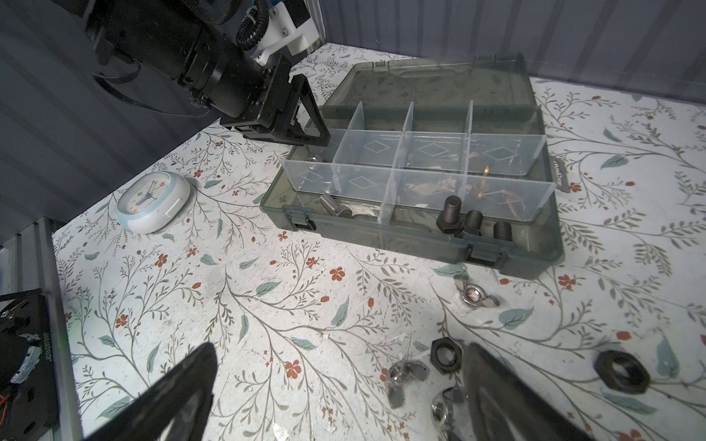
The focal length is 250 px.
tcp to the grey-green plastic organizer case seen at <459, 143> along the approach axis, how far
Measure in centimeters. -> 22.2 cm
Determine whether the dark nut seen at <447, 368> is within 30 cm of the end-effector fingertips. -> yes
For a straight-on approach to the grey-green plastic organizer case, what lateral and vertical repositioning does the gripper need first (centimeters)? -> 13.1 cm right, 3.2 cm up
